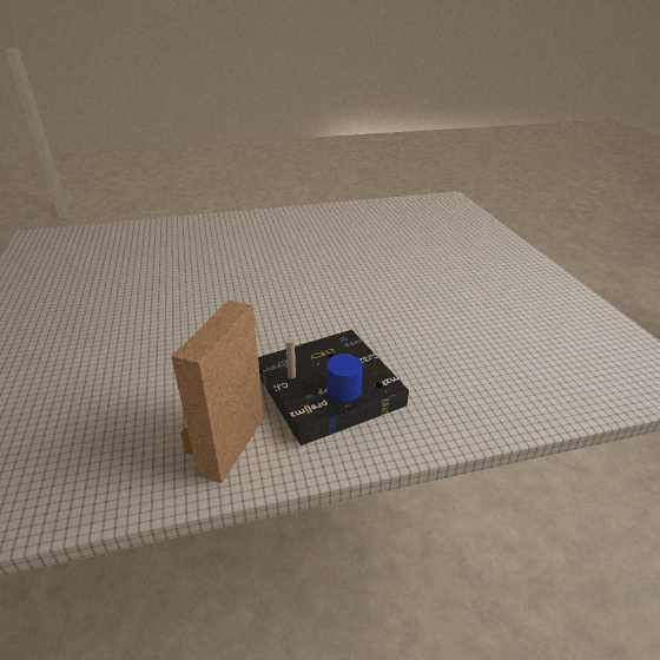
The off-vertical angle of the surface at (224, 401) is 0 degrees.
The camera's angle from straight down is 55 degrees.
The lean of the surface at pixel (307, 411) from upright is 90 degrees.
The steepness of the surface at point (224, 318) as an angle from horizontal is 0 degrees.
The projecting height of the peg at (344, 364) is 1.9 inches.
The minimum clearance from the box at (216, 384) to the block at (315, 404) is 1.0 inches.
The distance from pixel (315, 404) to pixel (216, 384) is 7.2 inches.
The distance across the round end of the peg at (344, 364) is 2.0 inches.
